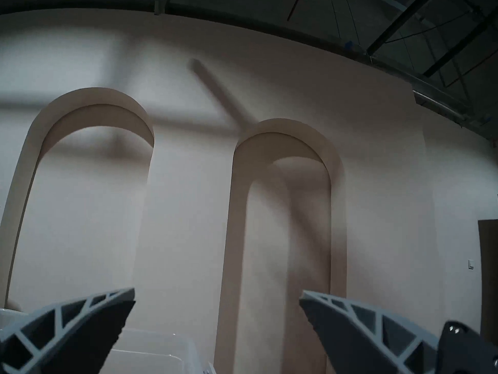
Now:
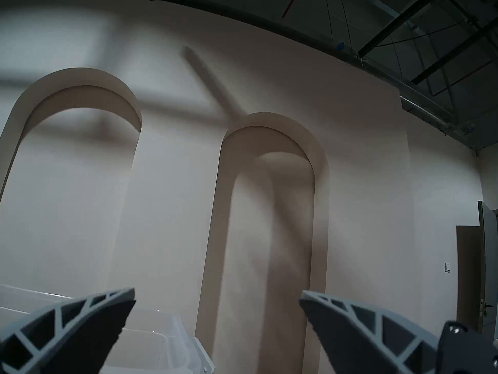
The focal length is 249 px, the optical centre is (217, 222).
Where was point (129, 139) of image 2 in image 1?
[143, 155]
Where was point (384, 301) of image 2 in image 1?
[405, 303]
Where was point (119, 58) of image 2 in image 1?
[129, 75]
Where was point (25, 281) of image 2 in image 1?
[49, 297]
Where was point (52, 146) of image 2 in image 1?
[69, 166]
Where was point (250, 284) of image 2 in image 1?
[269, 292]
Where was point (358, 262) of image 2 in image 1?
[379, 265]
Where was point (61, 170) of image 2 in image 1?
[79, 188]
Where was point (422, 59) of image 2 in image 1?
[432, 50]
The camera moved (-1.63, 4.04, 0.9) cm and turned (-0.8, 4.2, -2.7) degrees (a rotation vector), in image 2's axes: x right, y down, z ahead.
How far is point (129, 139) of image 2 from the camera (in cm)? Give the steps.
Match in image 1: (143, 155)
Lens distortion: small
With the camera's turn undone = (143, 155) rotated by (0.8, -4.2, 2.7) degrees = (126, 146)
Parallax in y = 146 - 139 = 7 px, too small to triangulate
Estimated depth: about 159.3 cm
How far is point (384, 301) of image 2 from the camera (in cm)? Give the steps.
Match in image 1: (405, 303)
Lens distortion: too large to triangulate
Estimated depth: about 162.6 cm
